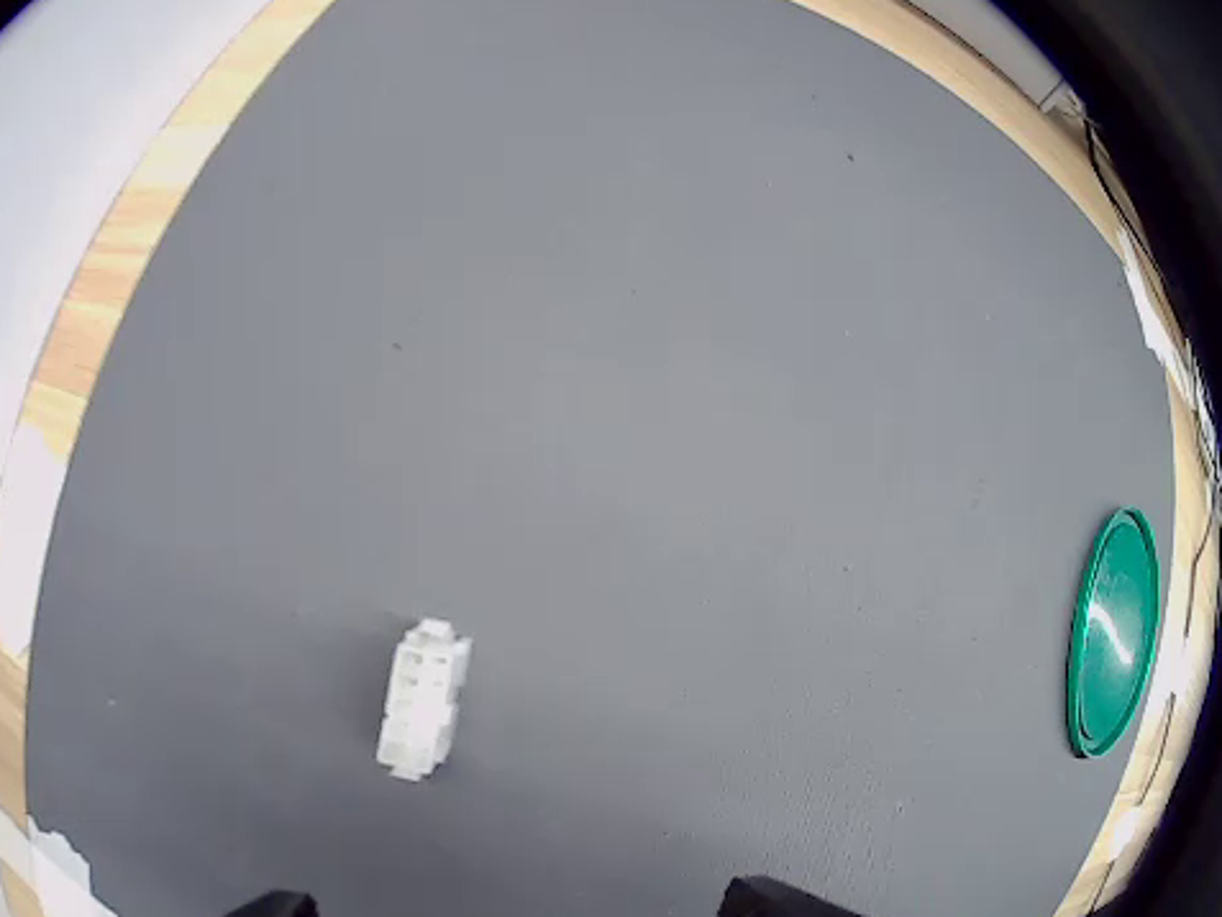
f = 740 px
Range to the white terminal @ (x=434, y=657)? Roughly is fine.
5 in
